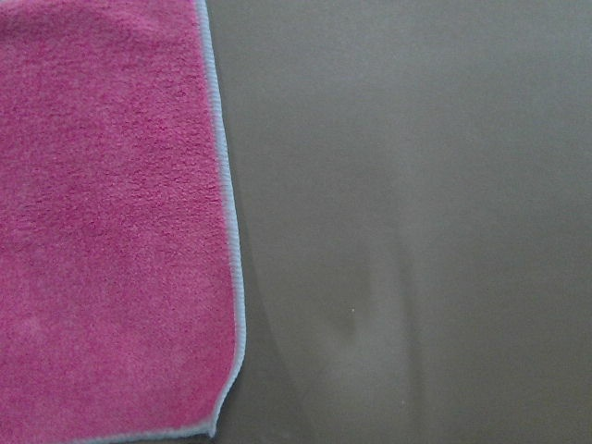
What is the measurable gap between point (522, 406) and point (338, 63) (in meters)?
0.21

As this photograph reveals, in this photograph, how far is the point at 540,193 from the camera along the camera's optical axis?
0.747 feet

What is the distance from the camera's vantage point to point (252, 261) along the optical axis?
9.03 inches

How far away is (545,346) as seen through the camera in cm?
22.8

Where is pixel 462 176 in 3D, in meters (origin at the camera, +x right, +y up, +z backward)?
(0.088, 0.024, -0.228)

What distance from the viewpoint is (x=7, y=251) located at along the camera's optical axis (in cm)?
22.6

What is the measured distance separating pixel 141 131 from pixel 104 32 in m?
0.06

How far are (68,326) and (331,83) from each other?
0.625ft

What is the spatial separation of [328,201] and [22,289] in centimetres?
16.9

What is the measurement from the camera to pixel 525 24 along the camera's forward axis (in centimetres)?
22.7

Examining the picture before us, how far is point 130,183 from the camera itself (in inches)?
8.89

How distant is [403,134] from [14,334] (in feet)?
0.76

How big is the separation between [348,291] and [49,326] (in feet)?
0.52

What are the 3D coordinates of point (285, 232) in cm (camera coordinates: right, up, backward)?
(-0.6, -0.6, -22.9)

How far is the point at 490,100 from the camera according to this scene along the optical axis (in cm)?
22.8

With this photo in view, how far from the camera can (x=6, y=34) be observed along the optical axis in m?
0.22

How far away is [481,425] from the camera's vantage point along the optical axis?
0.23 m

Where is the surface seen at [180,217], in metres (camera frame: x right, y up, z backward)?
(-0.061, 0.001, -0.226)
